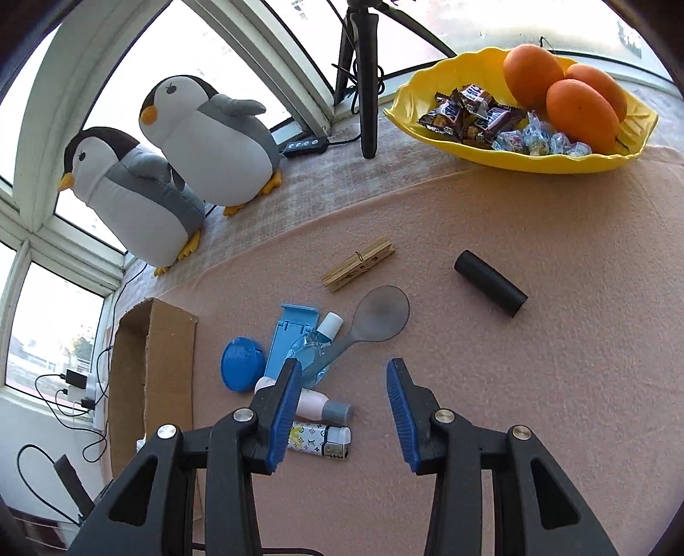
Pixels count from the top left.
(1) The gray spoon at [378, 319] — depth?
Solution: Roughly 182 mm
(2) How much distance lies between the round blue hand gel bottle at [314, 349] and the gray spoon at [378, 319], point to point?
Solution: Roughly 49 mm
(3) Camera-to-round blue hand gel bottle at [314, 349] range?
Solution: Roughly 181 mm
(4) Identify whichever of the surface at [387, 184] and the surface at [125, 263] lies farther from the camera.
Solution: The surface at [125, 263]
